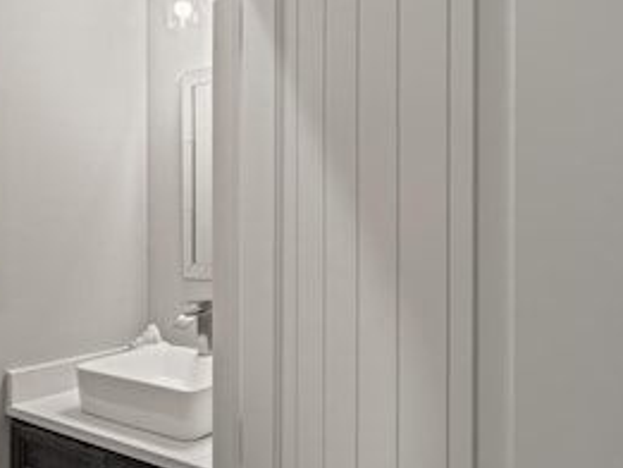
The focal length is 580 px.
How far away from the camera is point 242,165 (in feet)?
3.13

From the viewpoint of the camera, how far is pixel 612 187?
0.42 m

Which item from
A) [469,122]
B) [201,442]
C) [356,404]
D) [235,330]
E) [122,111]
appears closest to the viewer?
[469,122]

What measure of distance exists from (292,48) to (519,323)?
517 millimetres

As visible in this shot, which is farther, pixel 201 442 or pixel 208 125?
pixel 208 125

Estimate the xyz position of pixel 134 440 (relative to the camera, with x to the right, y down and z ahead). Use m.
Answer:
(-0.44, 0.50, 1.39)

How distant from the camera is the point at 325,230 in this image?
747mm

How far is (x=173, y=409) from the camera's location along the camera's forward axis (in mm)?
1390

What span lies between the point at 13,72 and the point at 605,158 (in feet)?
5.67

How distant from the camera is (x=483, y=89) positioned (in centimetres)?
52

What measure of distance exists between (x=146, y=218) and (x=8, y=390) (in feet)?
2.51

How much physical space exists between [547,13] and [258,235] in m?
0.55

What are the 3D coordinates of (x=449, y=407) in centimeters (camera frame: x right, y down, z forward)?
(13, 16, 56)

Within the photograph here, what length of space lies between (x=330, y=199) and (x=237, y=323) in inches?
14.1

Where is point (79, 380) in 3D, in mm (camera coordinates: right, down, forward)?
(-655, 411, 1580)

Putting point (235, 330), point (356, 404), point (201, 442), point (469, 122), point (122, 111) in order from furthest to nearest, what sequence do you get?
point (122, 111), point (201, 442), point (235, 330), point (356, 404), point (469, 122)

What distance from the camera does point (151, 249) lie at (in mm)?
2151

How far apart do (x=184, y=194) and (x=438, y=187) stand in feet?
5.19

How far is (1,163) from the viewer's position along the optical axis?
1656 millimetres

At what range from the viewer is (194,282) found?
6.71 ft

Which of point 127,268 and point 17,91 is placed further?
point 127,268

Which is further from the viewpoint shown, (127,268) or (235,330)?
(127,268)

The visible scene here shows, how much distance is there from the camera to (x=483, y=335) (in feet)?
1.73
